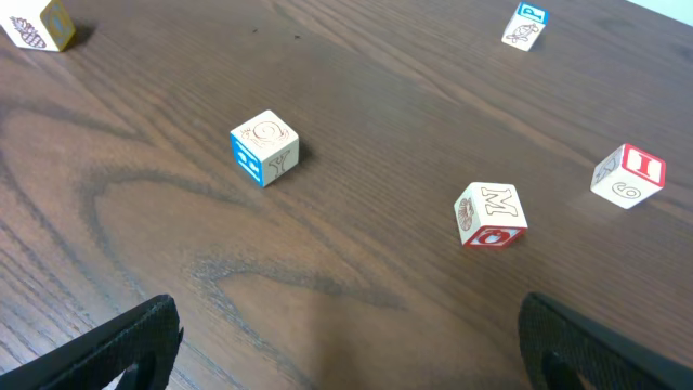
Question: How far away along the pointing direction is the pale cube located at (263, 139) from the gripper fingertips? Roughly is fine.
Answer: 13 cm

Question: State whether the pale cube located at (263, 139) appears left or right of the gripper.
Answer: left

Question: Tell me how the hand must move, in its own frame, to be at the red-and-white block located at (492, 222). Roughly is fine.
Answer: 8 cm to the right, 3 cm down, 11 cm forward

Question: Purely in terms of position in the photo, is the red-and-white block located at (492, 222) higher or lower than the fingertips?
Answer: higher

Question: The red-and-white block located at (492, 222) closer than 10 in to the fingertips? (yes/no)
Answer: yes

